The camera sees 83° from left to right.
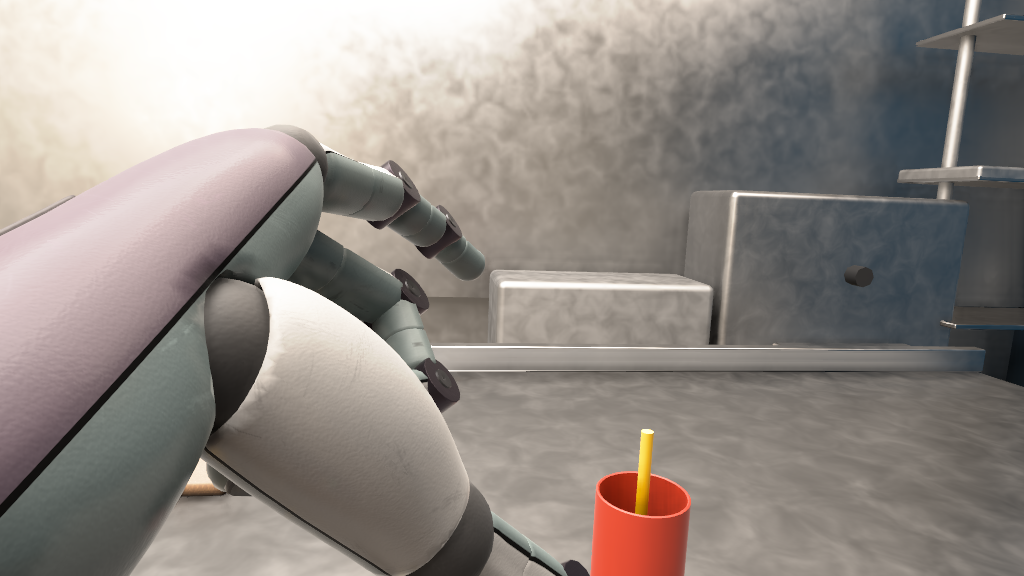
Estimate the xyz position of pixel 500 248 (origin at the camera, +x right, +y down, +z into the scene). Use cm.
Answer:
(-3.5, -12.1, 178.1)

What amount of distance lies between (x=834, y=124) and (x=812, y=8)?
1.177ft

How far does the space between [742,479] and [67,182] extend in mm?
1823

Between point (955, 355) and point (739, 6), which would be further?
point (739, 6)

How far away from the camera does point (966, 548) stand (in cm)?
57.8

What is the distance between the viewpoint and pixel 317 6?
161.2cm

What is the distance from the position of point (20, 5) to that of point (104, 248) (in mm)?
2044

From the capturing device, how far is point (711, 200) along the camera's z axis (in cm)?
162.0

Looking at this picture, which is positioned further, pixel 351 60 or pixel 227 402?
pixel 351 60

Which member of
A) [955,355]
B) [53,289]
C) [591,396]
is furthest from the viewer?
[955,355]

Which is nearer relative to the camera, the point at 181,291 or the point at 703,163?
the point at 181,291

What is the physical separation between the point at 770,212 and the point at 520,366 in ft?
2.800

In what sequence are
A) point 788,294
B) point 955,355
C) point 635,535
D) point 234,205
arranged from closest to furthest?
1. point 234,205
2. point 635,535
3. point 955,355
4. point 788,294

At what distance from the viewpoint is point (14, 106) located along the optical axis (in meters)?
1.557

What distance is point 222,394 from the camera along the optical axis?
76 millimetres

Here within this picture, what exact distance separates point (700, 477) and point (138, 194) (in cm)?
72.8

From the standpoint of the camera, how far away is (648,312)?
152.4cm

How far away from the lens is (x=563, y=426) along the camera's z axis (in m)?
0.849

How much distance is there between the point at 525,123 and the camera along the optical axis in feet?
5.684

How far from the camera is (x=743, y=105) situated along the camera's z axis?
5.929 ft

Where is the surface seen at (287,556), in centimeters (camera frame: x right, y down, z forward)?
(-20.1, 24.1, 52.3)

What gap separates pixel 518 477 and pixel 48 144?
1.665 m

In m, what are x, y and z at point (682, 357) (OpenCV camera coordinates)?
(0.334, 0.136, 1.144)
